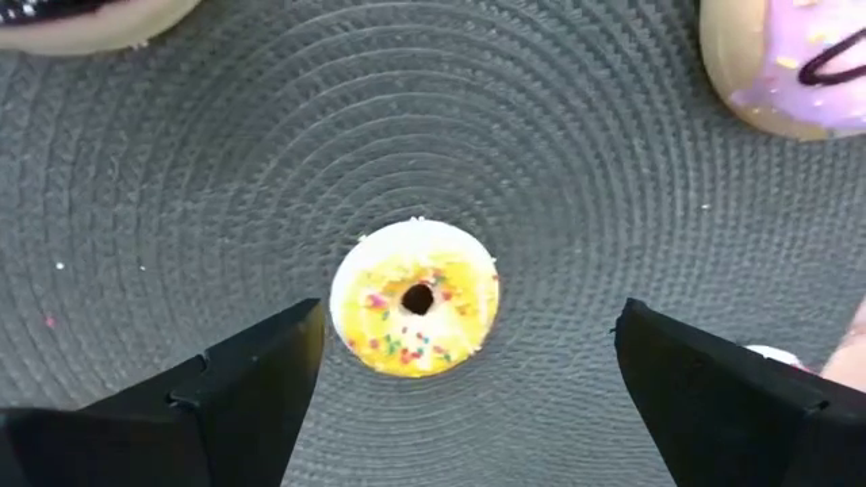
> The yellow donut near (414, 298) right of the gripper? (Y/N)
N.
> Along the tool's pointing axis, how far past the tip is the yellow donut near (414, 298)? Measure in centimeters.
1.2 cm.
